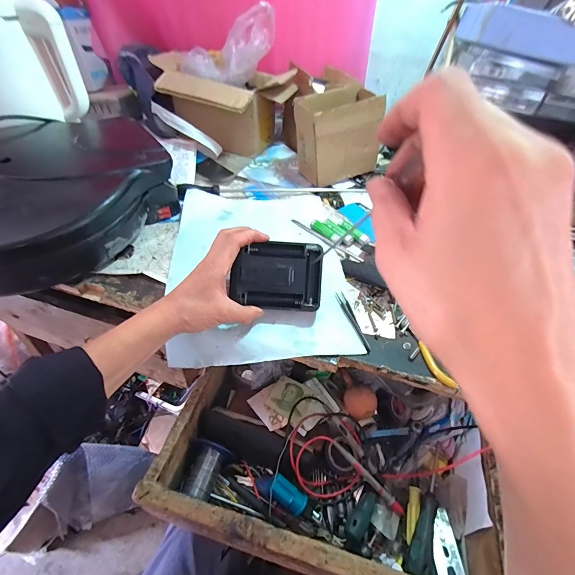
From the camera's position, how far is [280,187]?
2.162 ft

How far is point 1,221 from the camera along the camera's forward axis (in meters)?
0.393

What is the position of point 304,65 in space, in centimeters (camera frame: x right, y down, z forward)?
(4.3, -57.0, 82.8)

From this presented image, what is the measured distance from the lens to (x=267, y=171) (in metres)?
0.706

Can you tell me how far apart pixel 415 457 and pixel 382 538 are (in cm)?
11.3

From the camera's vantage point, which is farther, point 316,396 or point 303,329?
point 316,396

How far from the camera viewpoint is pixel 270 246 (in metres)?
0.419

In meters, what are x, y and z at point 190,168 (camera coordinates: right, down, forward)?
(-0.206, -0.252, 0.684)

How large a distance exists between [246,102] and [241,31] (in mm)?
131

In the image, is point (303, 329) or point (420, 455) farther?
point (420, 455)

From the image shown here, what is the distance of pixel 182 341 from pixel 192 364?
3.5 cm

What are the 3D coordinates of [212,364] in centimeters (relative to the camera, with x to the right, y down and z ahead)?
(-9.7, 9.9, 41.6)

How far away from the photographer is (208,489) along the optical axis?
406mm

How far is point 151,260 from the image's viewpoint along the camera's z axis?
492 millimetres

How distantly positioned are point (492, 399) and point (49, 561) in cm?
117.0

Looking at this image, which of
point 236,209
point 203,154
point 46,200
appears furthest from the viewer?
point 203,154

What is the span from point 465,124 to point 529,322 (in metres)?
0.077

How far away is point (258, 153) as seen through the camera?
0.758 metres

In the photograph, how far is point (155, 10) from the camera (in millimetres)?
733

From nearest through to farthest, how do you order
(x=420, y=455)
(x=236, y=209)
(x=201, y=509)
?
(x=201, y=509), (x=420, y=455), (x=236, y=209)

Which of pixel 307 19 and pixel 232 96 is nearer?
pixel 232 96

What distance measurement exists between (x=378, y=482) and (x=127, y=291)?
43.2 centimetres

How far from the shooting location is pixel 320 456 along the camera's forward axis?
0.453m
